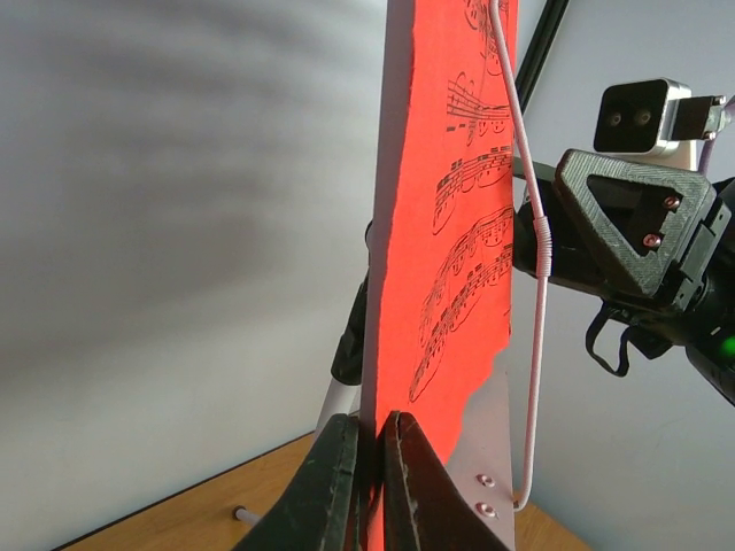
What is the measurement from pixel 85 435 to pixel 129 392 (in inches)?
2.52

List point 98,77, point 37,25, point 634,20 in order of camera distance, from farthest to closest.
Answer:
1. point 634,20
2. point 98,77
3. point 37,25

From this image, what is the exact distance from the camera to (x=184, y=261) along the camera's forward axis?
508 mm

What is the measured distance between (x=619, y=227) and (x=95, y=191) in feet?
1.384

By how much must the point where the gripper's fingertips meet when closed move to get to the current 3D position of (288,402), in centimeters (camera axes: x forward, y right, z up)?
(68.5, -13.2, -18.3)

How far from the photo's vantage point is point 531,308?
35.46 inches

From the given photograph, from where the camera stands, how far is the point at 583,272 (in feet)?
0.810

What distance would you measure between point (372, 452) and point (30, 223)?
16.52 inches

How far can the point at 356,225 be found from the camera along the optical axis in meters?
0.707

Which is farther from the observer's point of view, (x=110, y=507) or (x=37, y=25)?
(x=110, y=507)

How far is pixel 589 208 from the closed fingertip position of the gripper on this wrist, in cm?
16.1

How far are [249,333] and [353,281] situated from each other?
0.207 m

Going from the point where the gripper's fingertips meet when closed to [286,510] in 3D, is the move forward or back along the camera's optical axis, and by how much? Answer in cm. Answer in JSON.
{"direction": "back", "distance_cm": 3.8}

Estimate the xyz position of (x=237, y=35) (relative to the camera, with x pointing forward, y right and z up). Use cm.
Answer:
(44.4, -12.6, 24.1)

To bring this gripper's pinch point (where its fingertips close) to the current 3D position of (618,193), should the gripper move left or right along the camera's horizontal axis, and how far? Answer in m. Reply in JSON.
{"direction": "right", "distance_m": 0.134}

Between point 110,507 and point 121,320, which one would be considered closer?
point 121,320

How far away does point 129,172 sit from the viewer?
0.424 meters

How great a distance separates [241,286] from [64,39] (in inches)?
12.56

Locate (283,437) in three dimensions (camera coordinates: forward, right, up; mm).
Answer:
(813, -146, -292)

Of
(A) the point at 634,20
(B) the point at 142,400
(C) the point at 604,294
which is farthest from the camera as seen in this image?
(A) the point at 634,20

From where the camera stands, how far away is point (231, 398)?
26.20 inches

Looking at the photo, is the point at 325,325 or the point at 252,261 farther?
the point at 325,325

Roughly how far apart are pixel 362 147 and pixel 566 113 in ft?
1.407

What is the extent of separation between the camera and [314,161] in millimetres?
585

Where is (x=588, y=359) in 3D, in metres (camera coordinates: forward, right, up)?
(0.836, 0.421, -0.156)

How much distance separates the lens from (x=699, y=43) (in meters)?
0.691

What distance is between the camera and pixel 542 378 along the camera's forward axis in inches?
35.08
